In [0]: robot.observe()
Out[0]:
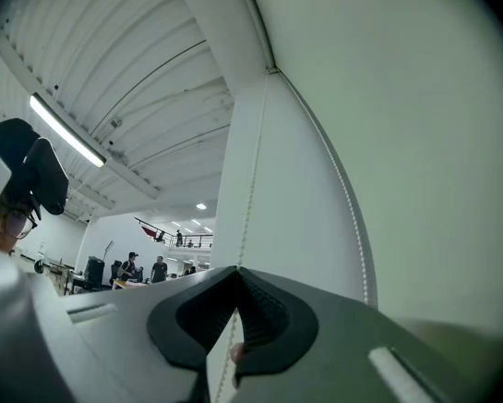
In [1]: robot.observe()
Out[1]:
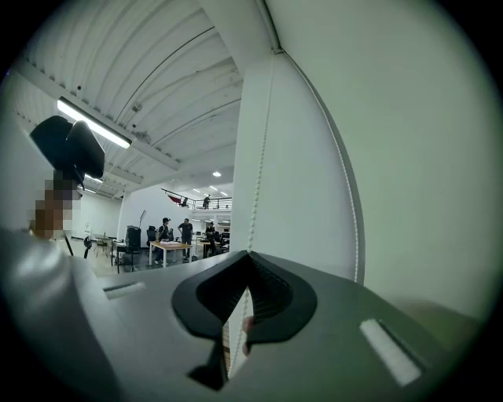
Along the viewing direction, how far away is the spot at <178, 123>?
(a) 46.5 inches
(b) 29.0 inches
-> (a) 46.5 inches
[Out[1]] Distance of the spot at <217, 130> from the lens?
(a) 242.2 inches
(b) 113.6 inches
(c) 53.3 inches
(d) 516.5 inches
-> (c) 53.3 inches
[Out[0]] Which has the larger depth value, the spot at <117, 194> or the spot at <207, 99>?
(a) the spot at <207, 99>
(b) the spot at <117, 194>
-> (b) the spot at <117, 194>
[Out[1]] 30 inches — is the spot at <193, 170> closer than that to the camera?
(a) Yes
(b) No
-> (b) No
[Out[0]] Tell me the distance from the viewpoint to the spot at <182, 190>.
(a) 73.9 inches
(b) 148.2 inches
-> (a) 73.9 inches
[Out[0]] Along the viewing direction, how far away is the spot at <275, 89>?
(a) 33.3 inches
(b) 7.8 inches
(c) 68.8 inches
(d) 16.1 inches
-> (d) 16.1 inches
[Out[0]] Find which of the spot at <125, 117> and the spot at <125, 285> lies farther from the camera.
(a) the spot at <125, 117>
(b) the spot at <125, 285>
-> (b) the spot at <125, 285>
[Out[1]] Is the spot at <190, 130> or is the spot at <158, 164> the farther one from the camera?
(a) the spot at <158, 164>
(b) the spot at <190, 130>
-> (a) the spot at <158, 164>
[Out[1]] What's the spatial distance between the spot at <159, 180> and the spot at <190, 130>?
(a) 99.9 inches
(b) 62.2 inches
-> (b) 62.2 inches
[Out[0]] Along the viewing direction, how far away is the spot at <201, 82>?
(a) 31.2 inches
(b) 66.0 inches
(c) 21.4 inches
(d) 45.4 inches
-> (a) 31.2 inches
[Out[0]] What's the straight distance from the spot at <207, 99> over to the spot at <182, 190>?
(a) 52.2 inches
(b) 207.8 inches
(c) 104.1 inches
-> (a) 52.2 inches
